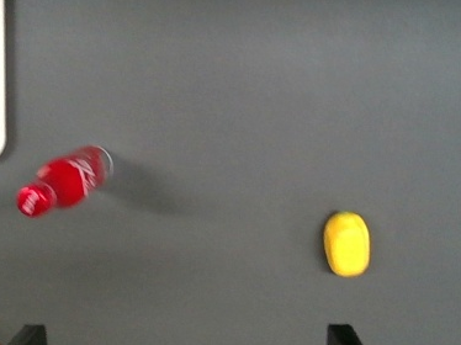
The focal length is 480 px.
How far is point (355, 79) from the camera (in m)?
0.56
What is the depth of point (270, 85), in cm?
56.6
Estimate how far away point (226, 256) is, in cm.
60.5
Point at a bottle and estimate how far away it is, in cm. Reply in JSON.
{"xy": [70, 176], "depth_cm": 46.6}
